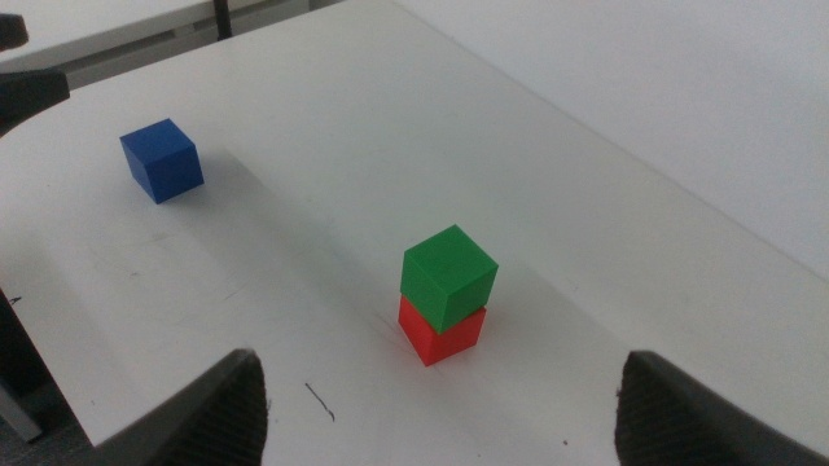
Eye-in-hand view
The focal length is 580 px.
<question>Question for the scene: gripper goes 20 in ahead in its facing direction — is the red cube near (435, 347) still beyond it? Answer in JSON.</question>
<answer>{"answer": false}</answer>
<question>how far ahead along the gripper direction is the green cube near (450, 269)
Measure in inches. Answer in JSON.</question>
<answer>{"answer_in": 11.2}</answer>
<question>Side of the green cube near (450, 269) with respect to the end effector: left or right? Answer in JSON.</question>
<answer>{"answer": "right"}</answer>
